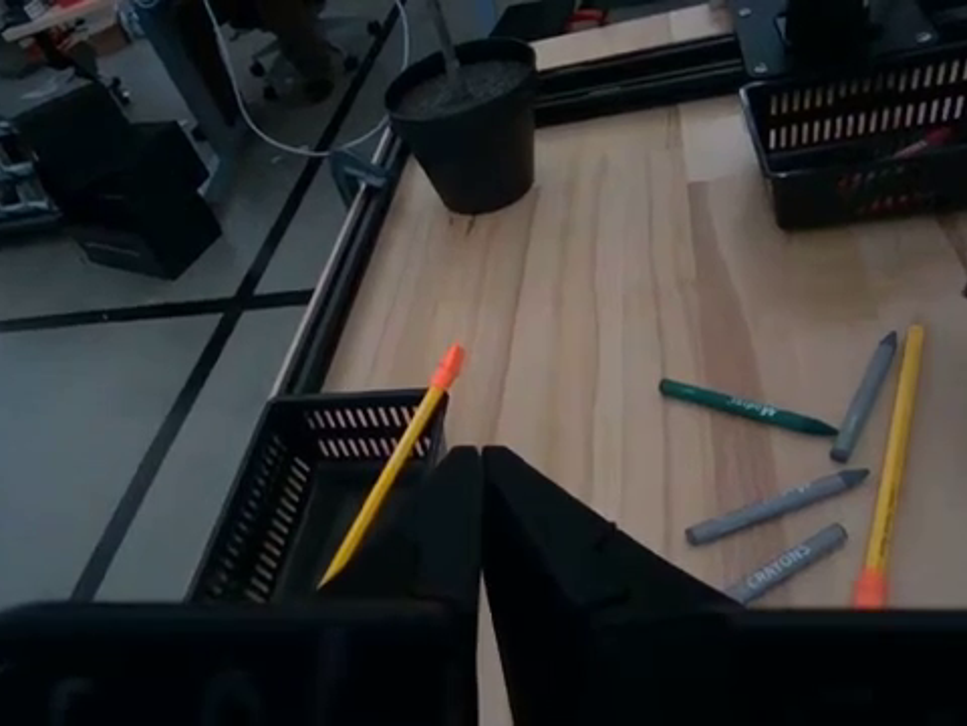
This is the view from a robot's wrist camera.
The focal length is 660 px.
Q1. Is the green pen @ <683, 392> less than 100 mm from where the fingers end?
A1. no

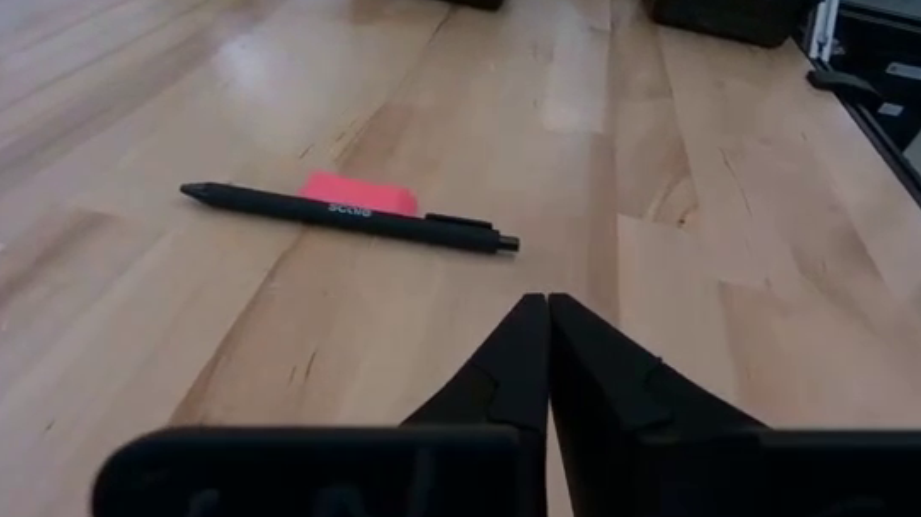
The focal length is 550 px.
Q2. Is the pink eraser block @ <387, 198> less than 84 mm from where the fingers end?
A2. no

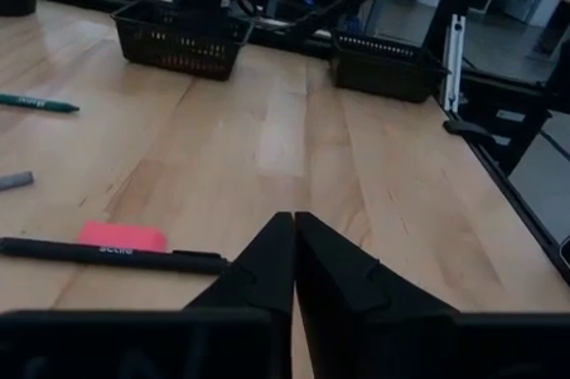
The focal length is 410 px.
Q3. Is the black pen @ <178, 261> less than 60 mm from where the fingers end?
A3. no

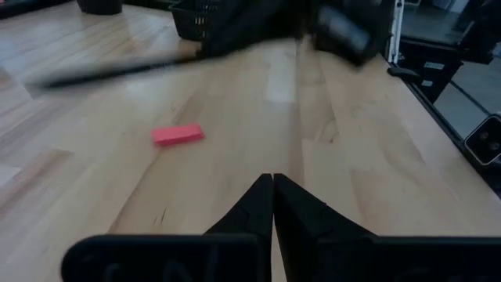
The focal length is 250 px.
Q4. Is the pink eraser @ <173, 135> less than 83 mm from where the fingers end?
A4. no

